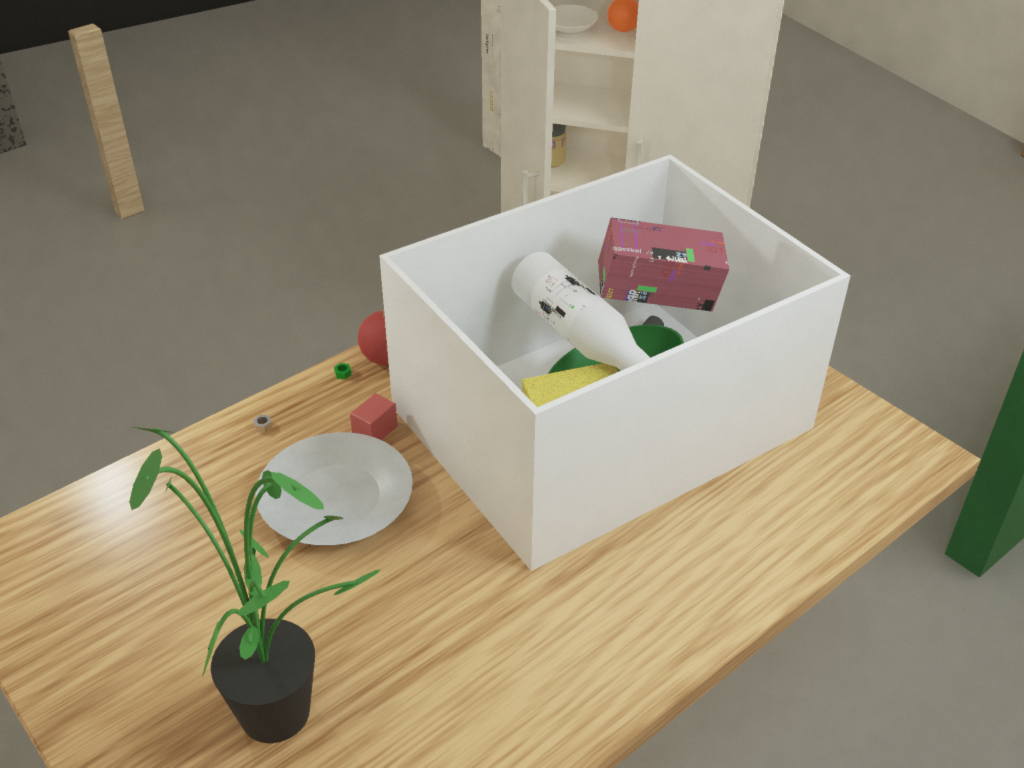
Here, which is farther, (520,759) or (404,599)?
(404,599)

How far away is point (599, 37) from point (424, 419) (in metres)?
1.345

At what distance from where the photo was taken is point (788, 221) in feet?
10.167

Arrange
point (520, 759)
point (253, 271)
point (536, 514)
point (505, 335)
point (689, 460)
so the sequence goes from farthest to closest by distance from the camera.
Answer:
1. point (253, 271)
2. point (505, 335)
3. point (689, 460)
4. point (536, 514)
5. point (520, 759)

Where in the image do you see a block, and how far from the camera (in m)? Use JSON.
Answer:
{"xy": [374, 417], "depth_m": 1.299}

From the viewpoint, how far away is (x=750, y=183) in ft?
7.991

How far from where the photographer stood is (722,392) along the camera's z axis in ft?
3.910

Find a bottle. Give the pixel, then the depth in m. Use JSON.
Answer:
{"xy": [576, 311], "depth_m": 1.237}

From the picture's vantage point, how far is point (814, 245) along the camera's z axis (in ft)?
9.883

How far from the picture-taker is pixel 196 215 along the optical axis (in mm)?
3104

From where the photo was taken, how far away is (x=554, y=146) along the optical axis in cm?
258.2

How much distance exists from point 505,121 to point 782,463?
1.359m

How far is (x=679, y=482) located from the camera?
124.6 centimetres

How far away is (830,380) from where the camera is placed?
1.412 m

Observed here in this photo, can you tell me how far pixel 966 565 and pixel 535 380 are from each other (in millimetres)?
1313

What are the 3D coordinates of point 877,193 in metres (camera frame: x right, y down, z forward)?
(1.028, -0.536, 3.210)

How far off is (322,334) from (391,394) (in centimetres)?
140.1

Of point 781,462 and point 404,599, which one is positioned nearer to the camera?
point 404,599

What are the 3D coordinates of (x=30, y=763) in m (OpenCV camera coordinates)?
(-0.787, 0.620, 1.865)
